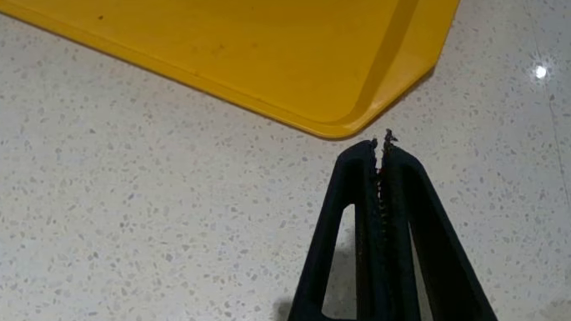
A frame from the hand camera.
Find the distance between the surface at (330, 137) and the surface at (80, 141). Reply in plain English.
The real-world distance between the surface at (330, 137) and the surface at (80, 141) is approximately 15.3cm.

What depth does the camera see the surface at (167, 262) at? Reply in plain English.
The surface at (167, 262) has a depth from the camera of 31.6cm.

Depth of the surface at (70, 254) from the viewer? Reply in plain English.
Looking through the camera, the surface at (70, 254) is about 31.8cm away.

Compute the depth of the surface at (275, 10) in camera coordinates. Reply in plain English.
The camera's distance to the surface at (275, 10) comes out to 35.8cm.

